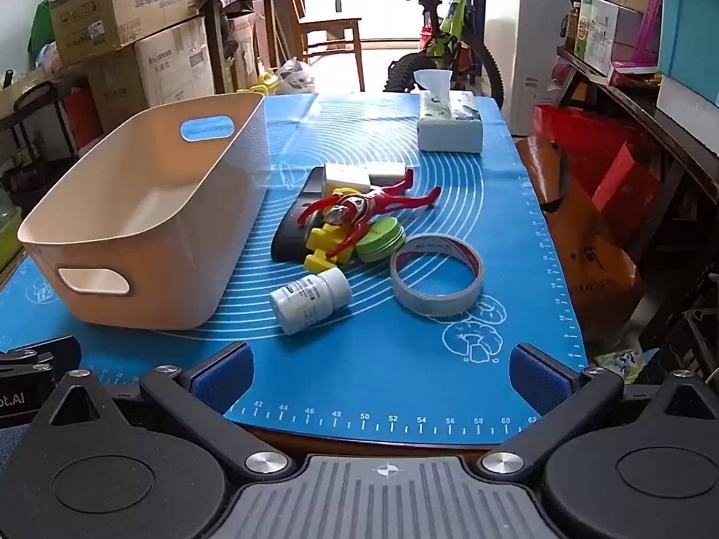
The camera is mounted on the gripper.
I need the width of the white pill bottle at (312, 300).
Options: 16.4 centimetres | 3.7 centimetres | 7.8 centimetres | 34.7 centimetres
3.7 centimetres
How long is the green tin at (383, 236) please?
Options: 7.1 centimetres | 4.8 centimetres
4.8 centimetres
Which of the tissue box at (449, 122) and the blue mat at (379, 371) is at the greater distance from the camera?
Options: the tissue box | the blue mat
the tissue box
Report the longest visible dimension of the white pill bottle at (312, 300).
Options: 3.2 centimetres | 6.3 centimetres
6.3 centimetres
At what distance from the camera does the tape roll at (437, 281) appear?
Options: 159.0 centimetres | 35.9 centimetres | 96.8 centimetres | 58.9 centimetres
35.9 centimetres
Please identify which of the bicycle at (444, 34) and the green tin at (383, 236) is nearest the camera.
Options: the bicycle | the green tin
the green tin
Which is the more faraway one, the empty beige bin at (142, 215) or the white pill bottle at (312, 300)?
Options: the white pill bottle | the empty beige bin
the empty beige bin
